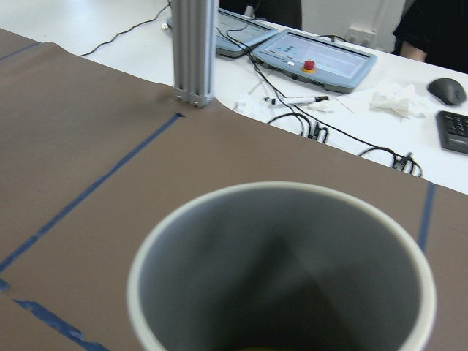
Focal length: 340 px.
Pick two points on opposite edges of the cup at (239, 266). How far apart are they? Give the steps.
Physical size ≈ 9.0 cm
Edge pixels: (131, 266), (428, 266)
Apparent size = 428 − 131 = 297 px
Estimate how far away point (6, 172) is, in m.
0.451
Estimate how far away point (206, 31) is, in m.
0.487
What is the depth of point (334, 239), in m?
0.129
